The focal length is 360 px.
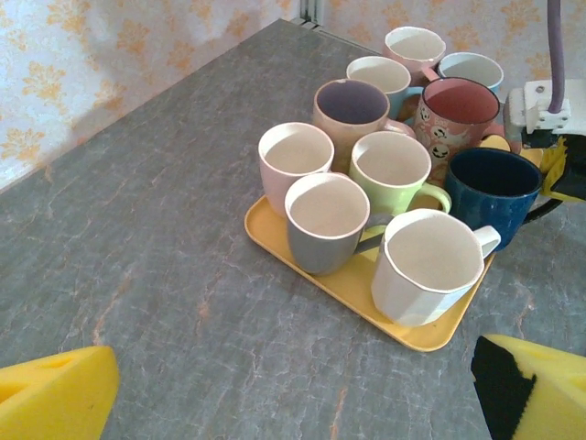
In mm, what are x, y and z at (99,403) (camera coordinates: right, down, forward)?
(-48, 47, 91)

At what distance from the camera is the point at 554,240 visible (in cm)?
44.2

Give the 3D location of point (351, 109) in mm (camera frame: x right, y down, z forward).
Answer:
(77, -137, 443)

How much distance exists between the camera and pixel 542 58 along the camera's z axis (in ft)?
1.94

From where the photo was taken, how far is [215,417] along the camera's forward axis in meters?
0.33

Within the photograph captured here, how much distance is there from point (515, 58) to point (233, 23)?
50.9 centimetres

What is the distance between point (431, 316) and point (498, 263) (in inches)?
5.86

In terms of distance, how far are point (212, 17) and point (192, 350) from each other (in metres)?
0.56

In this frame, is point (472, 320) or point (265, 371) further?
point (472, 320)

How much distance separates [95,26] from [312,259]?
443 mm

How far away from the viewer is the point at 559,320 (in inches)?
15.13

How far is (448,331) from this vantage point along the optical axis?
373 mm

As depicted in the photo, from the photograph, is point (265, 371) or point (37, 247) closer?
point (265, 371)

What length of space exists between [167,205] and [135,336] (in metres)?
0.17

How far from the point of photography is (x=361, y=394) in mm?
345

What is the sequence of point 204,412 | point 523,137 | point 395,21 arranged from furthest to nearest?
point 395,21
point 204,412
point 523,137

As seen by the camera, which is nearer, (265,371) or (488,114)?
(265,371)

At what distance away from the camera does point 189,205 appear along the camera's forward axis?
47.9 centimetres

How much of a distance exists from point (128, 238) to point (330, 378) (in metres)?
0.29

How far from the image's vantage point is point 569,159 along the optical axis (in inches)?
12.38

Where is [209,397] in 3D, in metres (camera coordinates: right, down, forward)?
(-0.076, 0.170, 0.344)

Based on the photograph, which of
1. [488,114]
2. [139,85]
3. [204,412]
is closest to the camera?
[204,412]

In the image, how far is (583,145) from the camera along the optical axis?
0.990 feet
